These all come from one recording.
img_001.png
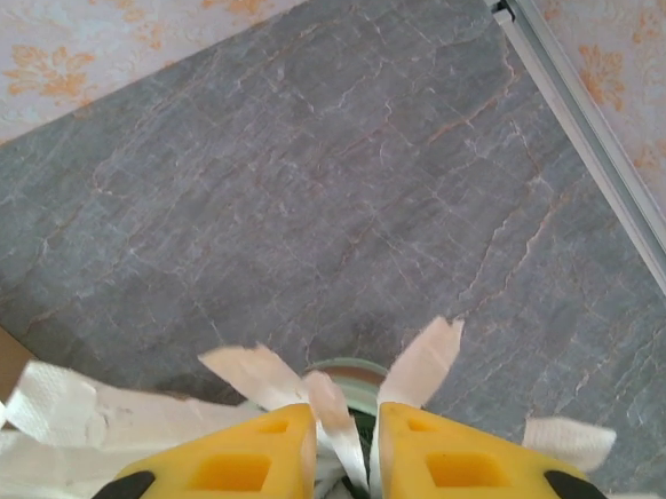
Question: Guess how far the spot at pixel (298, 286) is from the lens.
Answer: about 11.8 in

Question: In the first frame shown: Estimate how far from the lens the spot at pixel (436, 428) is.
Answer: about 3.0 in

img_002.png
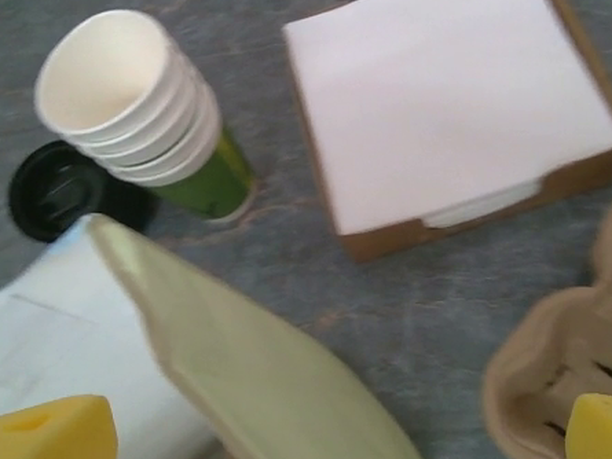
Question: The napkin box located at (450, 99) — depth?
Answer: about 15.3 in

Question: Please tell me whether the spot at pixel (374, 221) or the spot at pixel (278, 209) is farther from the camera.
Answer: the spot at pixel (278, 209)

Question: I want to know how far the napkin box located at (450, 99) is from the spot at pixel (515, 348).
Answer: about 7.5 in

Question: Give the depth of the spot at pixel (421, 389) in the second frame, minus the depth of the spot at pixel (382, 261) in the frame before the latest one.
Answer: 2.7 in

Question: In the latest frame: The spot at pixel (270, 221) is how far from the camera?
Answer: about 17.8 in

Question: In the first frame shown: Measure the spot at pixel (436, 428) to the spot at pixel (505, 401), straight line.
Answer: about 9.0 in

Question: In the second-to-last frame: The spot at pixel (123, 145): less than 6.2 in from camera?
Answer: no

